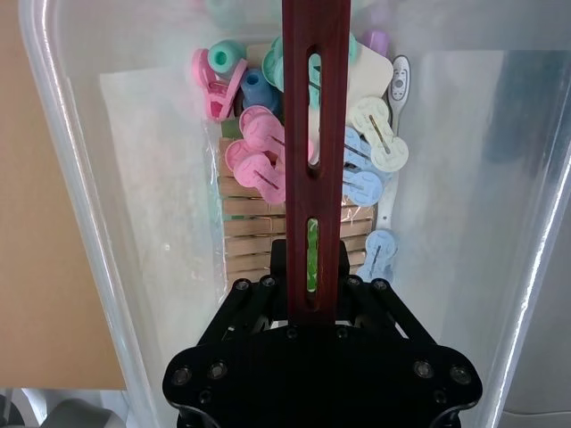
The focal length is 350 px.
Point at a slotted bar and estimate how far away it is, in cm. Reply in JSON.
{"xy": [316, 24], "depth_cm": 10.2}
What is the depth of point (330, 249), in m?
0.13
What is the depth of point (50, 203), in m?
0.36
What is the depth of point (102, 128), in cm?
14.0
